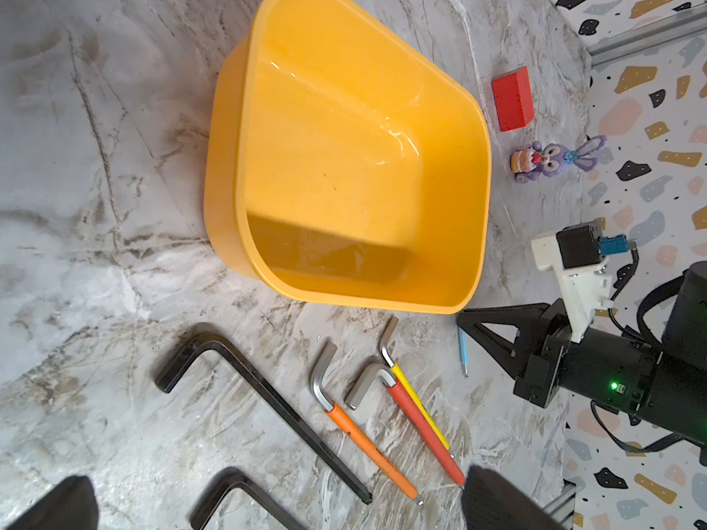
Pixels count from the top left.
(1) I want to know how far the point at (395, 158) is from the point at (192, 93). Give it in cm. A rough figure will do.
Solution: Approx. 19 centimetres
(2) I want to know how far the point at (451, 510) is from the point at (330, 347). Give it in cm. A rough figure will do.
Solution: Approx. 28 centimetres
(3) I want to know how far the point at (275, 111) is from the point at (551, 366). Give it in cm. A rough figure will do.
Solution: Approx. 30 centimetres
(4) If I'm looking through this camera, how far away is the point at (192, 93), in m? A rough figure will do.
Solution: Approx. 0.22 metres
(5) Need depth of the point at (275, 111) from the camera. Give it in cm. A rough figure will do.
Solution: Approx. 26 centimetres
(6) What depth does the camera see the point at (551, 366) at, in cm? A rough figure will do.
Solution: Approx. 36 centimetres
